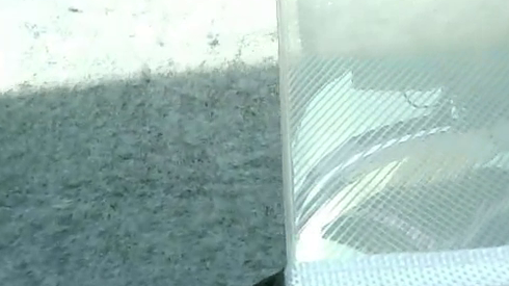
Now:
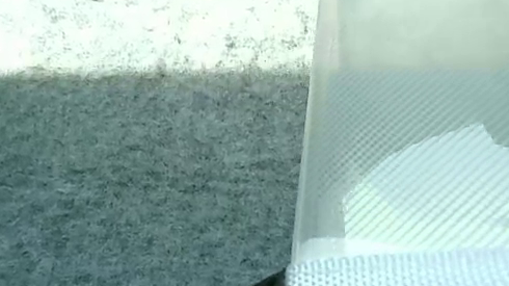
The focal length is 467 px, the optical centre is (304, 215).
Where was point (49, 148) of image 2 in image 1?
[43, 164]
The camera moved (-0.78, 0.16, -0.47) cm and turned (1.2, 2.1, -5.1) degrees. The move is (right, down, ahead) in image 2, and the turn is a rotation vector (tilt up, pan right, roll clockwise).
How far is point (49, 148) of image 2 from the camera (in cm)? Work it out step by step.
In image 1: (43, 164)
Lens distortion: small
Corrected for the turn = (43, 164) rotated by (-1.2, -2.1, 5.1) degrees = (26, 149)
Shift in x = 26 - 49 = -23 px
Pixels from centre = 26 - 304 = -278 px
Depth = (focal length × move right - pixels from centre × move ahead) / shift = (467 × (-0.78) - (-278) × (-0.47)) / (-23) = (-364.26 - 130.66) / (-23) = -494.92 / (-23) = 21.5 cm
